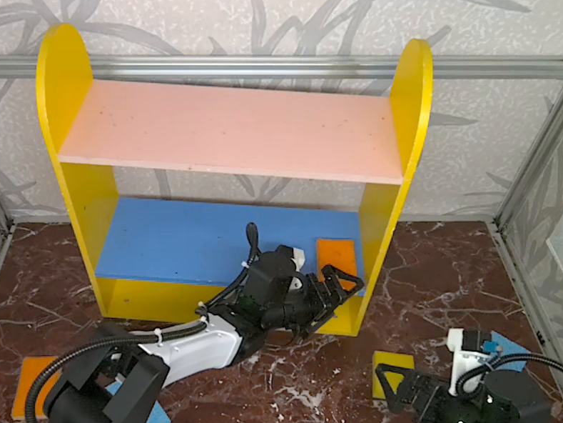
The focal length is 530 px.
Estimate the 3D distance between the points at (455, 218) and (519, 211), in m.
0.138
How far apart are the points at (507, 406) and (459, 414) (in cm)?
9.7
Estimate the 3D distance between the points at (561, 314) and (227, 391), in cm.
71.3
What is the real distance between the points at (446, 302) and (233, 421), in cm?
51.5
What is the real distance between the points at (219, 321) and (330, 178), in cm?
25.3
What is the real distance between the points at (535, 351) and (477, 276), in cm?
19.6
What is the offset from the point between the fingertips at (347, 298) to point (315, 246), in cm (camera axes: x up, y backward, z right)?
9.3, -8.7, -4.0
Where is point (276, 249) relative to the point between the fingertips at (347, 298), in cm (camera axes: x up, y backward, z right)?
8.5, -0.7, -12.1
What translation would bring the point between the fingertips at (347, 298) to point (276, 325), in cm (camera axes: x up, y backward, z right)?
-3.5, 10.1, -13.0
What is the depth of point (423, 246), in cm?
119.7
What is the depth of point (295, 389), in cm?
96.7
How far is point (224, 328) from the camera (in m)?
0.701
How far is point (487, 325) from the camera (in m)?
1.059
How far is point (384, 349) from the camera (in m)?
1.020
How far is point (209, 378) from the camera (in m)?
0.979
